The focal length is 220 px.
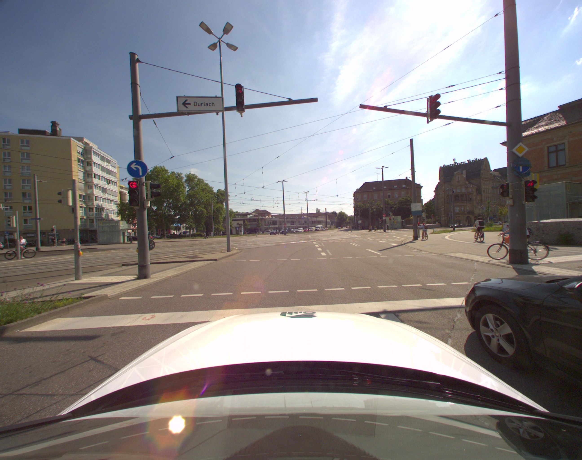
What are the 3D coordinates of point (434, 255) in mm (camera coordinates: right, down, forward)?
(7429, 1430, 11610)

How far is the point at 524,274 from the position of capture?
2.68m

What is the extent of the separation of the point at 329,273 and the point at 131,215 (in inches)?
2477

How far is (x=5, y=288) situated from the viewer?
22.7ft

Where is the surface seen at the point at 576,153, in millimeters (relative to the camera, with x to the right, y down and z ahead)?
(28733, -7579, 22225)

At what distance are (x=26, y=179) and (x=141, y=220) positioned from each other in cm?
2114

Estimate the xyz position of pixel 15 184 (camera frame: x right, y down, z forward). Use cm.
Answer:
(-5696, -880, 4437)

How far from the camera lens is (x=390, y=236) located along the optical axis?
1180 inches

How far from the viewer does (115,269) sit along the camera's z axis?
959 cm

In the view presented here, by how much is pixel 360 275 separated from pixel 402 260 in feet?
13.3

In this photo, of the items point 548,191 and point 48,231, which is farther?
point 48,231

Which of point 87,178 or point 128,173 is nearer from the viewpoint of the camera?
point 128,173

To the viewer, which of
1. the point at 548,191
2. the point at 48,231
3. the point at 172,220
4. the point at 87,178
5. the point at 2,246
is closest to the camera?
the point at 548,191

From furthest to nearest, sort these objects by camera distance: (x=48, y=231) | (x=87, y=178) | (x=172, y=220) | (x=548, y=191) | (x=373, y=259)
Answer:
(x=172, y=220), (x=87, y=178), (x=48, y=231), (x=548, y=191), (x=373, y=259)

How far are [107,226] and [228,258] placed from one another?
40.4 meters

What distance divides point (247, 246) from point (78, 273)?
11.9 m

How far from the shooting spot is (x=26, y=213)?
45.2 metres

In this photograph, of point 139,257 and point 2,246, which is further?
point 2,246

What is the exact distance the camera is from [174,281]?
6684 millimetres

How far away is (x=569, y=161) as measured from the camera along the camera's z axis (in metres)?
22.6

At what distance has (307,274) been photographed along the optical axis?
24.3 feet

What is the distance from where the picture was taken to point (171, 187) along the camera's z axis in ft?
184

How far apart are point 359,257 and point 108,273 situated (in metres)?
11.2
